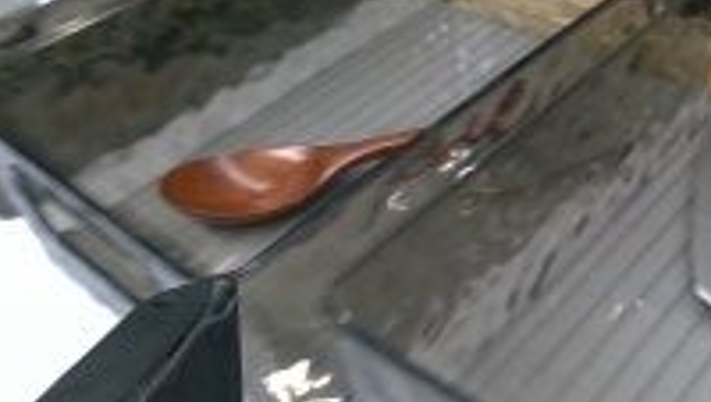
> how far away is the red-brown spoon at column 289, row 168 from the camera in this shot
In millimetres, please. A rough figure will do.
~308 mm
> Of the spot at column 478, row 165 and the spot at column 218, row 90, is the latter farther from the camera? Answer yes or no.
yes
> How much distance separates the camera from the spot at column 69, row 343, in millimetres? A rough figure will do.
~278 mm
